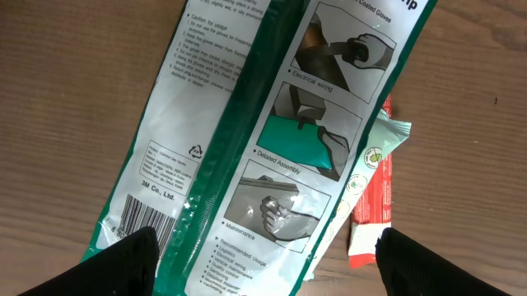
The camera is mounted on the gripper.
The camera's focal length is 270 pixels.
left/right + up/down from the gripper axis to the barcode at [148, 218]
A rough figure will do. Left 7 cm, then down 4 cm.
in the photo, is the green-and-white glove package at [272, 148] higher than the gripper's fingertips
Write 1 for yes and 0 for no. 1.
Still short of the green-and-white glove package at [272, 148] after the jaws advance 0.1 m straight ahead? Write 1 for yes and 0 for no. 0
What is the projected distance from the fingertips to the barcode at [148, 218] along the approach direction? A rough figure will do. 6 cm.
